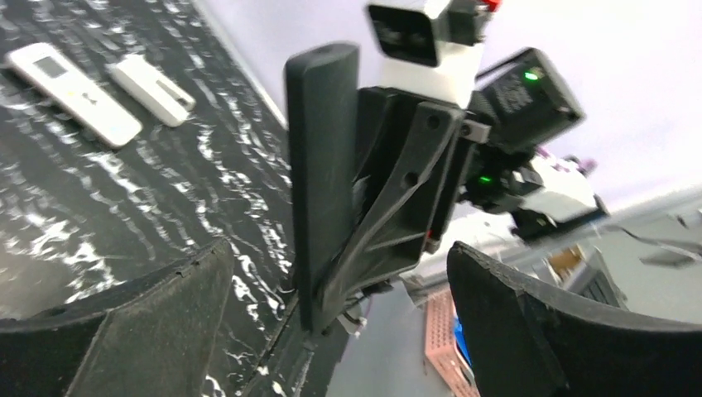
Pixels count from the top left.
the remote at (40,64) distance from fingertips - 43 cm.
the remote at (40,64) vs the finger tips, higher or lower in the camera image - Higher.
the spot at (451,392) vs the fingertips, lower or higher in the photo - Lower.
